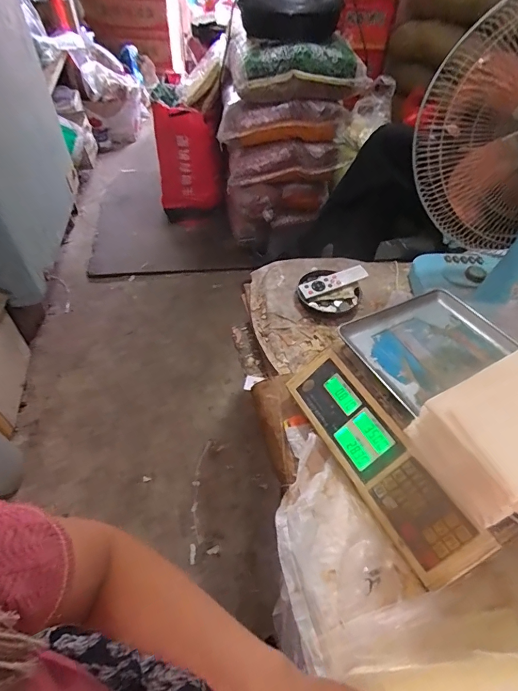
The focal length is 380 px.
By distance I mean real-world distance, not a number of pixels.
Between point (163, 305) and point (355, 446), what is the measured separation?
109.5 centimetres

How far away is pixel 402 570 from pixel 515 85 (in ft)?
2.432

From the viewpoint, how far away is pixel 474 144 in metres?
0.675

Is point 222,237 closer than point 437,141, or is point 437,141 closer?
point 437,141

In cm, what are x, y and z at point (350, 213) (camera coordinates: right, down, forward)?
(27.8, -40.4, 116.8)

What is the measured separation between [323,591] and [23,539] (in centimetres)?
34.3

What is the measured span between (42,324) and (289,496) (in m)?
1.241

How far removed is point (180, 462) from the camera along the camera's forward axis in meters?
1.065

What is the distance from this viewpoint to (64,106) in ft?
6.699

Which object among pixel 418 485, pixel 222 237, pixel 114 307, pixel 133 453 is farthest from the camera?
pixel 222 237

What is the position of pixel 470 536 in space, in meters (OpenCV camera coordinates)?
(0.239, 0.215, 0.431)

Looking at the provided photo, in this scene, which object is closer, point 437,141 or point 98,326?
point 437,141

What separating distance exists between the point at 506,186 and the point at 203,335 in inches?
38.18

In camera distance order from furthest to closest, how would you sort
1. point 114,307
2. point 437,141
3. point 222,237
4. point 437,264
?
point 222,237, point 114,307, point 437,264, point 437,141

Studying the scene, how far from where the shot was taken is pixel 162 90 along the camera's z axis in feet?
5.326

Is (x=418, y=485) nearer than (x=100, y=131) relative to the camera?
Yes

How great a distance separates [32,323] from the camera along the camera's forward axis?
1.403 meters

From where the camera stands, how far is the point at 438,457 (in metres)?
0.419

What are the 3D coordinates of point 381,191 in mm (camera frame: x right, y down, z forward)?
(351, -442, 1096)

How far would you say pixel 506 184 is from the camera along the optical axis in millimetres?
701

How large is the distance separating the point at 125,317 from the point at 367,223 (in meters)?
0.894

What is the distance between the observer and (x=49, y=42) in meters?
1.901

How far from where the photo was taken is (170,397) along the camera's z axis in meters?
1.209
